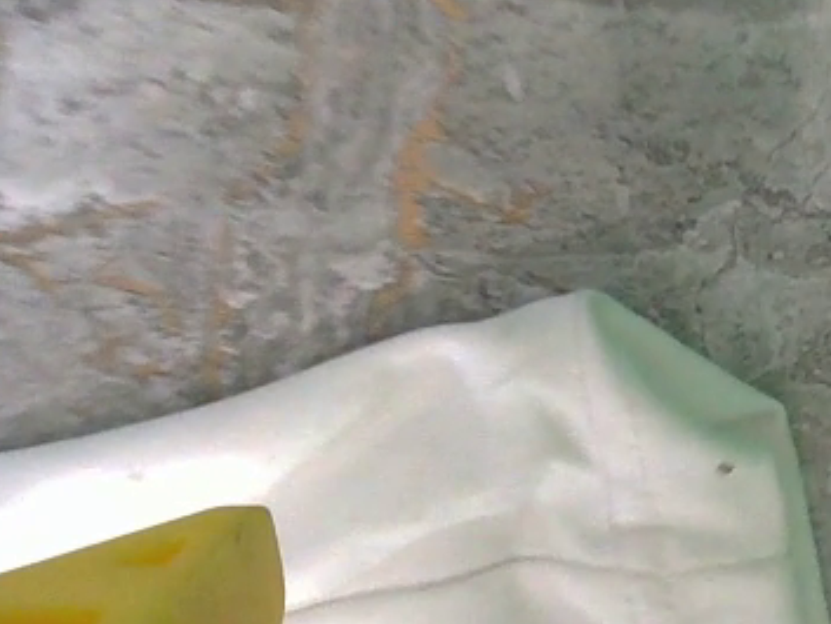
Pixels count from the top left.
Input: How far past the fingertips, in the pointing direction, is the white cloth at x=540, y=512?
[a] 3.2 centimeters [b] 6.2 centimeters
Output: a
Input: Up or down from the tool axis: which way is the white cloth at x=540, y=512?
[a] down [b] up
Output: a
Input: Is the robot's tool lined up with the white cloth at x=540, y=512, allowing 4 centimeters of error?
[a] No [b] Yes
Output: b
